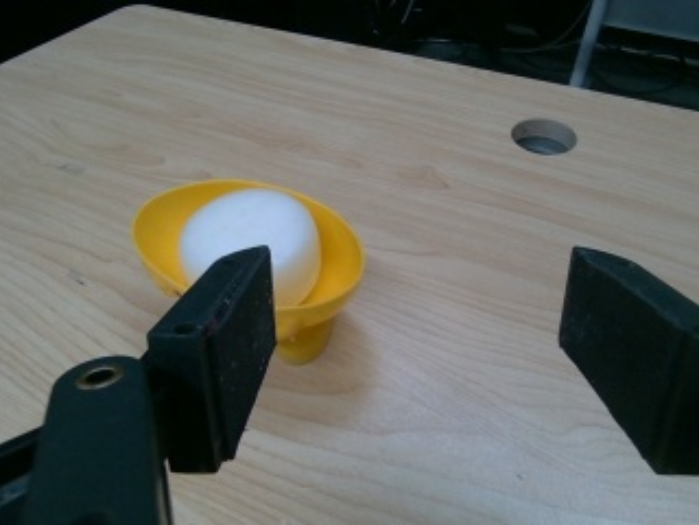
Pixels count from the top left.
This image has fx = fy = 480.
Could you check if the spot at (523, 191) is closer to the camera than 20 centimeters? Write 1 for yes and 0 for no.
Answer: 0
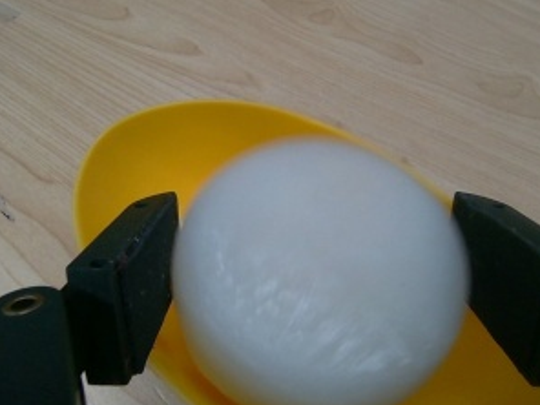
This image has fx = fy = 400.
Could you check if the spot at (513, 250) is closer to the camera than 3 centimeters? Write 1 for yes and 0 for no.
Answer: 0
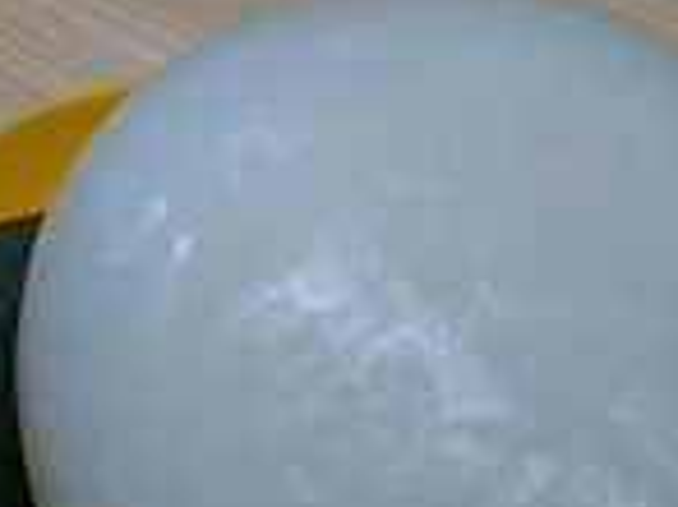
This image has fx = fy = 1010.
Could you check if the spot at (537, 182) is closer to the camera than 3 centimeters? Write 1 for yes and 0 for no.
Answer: 0
